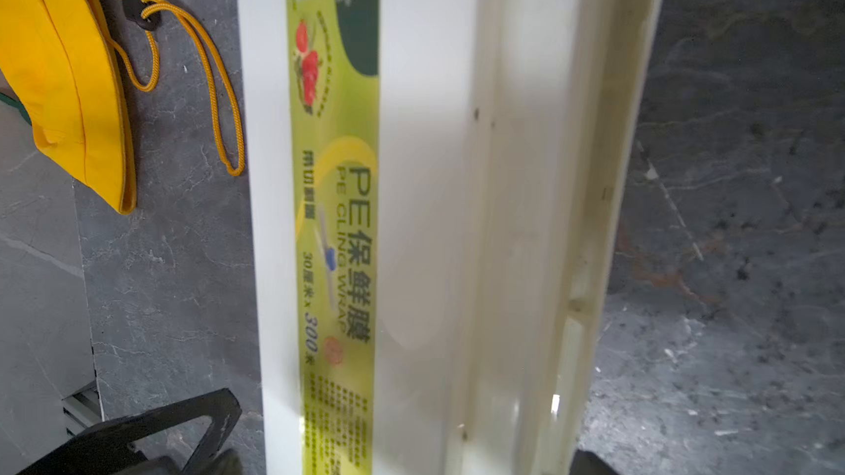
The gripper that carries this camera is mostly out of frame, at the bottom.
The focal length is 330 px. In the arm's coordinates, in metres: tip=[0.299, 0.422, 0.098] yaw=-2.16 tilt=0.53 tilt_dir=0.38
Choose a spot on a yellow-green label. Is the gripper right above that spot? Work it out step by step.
Yellow-green label: pixel (332, 8)
Spot straight below the gripper: (419, 464)
Error right in the image ≈ -0.017 m
Error up in the image ≈ 0.109 m
Image right, in the arm's axes = (cos(yaw), sin(yaw)) = (cos(-2.16), sin(-2.16)) = (-0.556, -0.831)
Image up, in the arm's axes = (-sin(yaw), cos(yaw)) = (0.831, -0.556)
Move = error right * image right + error up * image up = -0.017 * (-0.556, -0.831) + 0.109 * (0.831, -0.556) = (0.100, -0.046) m
New position = tip + move = (0.299, 0.422) + (0.100, -0.046) = (0.399, 0.376) m
Distance to move = sqrt(0.100^2 + (-0.046)^2) = 0.110 m
Lined up (within 0.02 m)? 0.110 >= 0.02, so no
